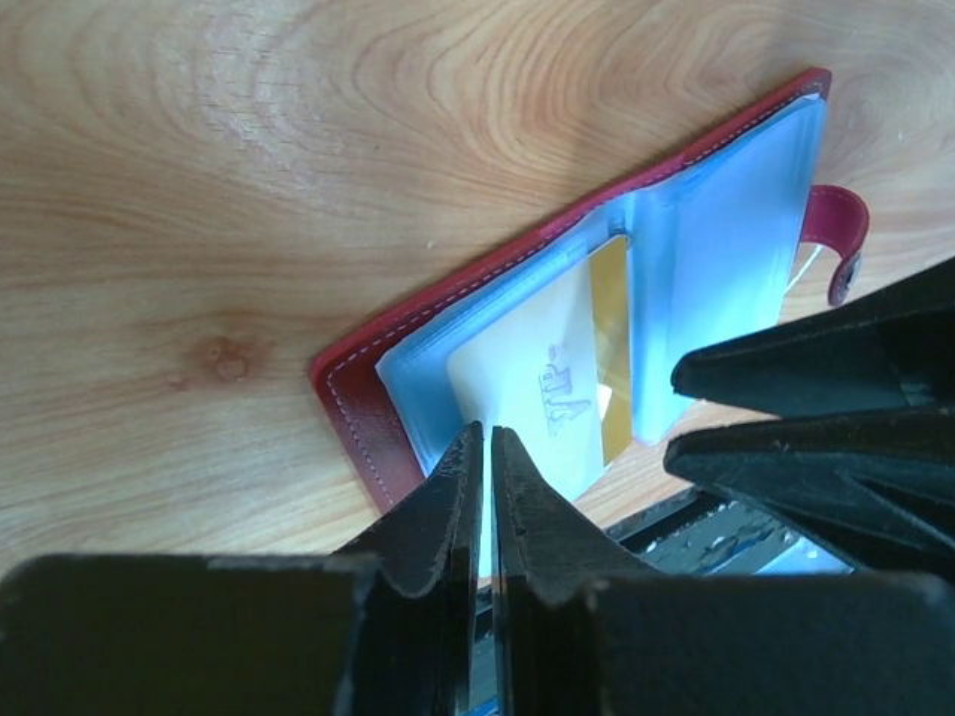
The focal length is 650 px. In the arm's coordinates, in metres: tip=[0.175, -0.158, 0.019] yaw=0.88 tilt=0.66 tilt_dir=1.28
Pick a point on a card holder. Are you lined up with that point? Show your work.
Card holder: at (645, 208)
Going straight down, the gripper lands at: (450, 403)
Gap right in the picture ≈ 0.049 m
Gap up in the picture ≈ 0.042 m
Picture right, in the arm's axes = (cos(yaw), sin(yaw)) = (cos(0.88), sin(0.88)) = (0.637, 0.771)
Picture up, in the arm's axes = (-sin(yaw), cos(yaw)) = (-0.771, 0.637)
Move = gap right × picture right + gap up × picture up = 0.049 × (0.637, 0.771) + 0.042 × (-0.771, 0.637) = (-0.001, 0.065) m
Target = tip + move = (0.175, -0.158) + (-0.001, 0.065) = (0.174, -0.093) m
Length of the move = √((-0.001)² + 0.065²) = 0.065 m
Lined up (within 0.02 m)? 0.065 ≥ 0.02, so no
